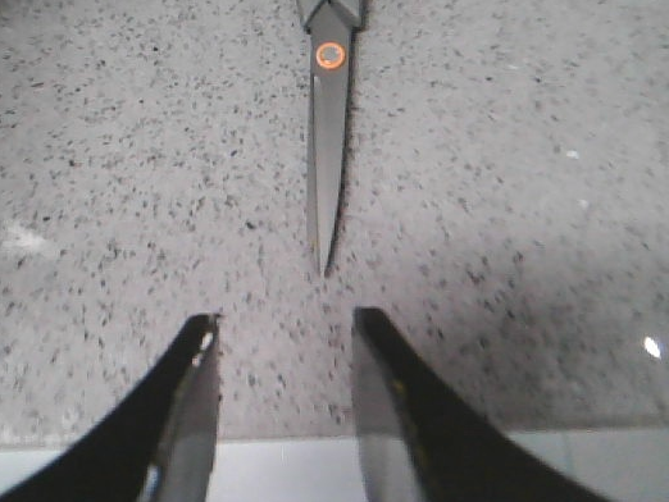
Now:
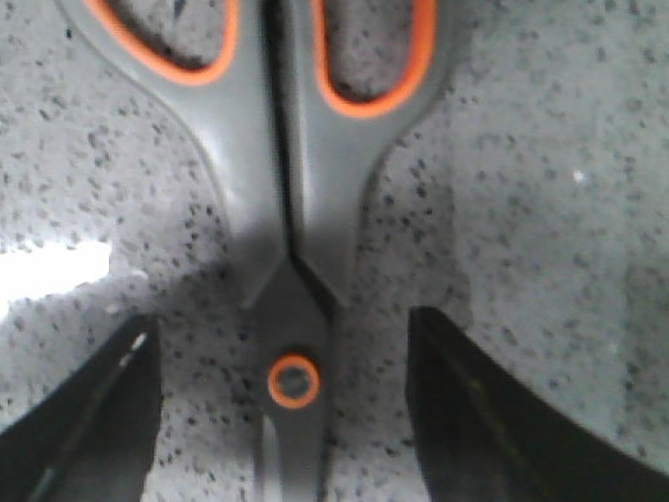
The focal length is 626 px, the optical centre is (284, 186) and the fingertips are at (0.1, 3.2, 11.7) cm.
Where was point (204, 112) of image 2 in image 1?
out of view
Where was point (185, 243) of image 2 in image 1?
[273, 10]
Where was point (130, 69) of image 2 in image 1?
out of view
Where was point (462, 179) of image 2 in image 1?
out of view
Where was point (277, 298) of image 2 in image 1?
[320, 19]
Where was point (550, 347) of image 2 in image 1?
[484, 59]
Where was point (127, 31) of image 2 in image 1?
out of view
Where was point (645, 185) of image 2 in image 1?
out of view
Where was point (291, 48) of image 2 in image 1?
out of view
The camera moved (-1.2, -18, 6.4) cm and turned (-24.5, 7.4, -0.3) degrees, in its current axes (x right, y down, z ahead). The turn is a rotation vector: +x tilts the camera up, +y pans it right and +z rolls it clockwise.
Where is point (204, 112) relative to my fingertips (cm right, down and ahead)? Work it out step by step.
Match in image 1: out of view, so can't triangulate
Estimated depth ≈ 12.0 cm
Right of the camera = (x - centre x) * depth / focal length = (204 - 284) * 12.0 / 626 = -1.5 cm
Down from the camera = (y - centre y) * depth / focal length = (112 - 186) * 12.0 / 626 = -1.4 cm
Offset = (right, down, depth) - fingertips = (-1.5, -1.4, 12.0) - (0.1, 3.2, 11.7) = (-1.6, -4.6, 0.3) cm
Between the fingers? no
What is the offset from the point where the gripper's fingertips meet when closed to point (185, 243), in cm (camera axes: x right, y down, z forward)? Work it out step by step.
Match in image 1: (273, 10)
Lens distortion: small
Without the rotation = (273, 10) rotated by (24.5, -7.4, 0.3) degrees = (178, -349)
Shift in y = -349 - 243 = -592 px
Pixels from centre = -349 - 186 = -535 px
Depth = (focal length * move down - pixels from centre * move ahead) / shift = (626 * (-18) - (-535) * 6.4) / (-592) = (-11268 - (-3424)) / (-592) = -7844 / (-592) = 13.2 cm
Right of the camera = (x - centre x) * depth / focal length = (185 - 284) * 13.2 / 626 = -2.1 cm
Down from the camera = (y - centre y) * depth / focal length = (243 - 186) * 13.2 / 626 = 1.2 cm
Offset = (right, down, depth) - fingertips = (-2.1, 1.2, 13.2) - (0.1, 3.2, 11.7) = (-2.2, -2.0, 1.5) cm
Between the fingers? no
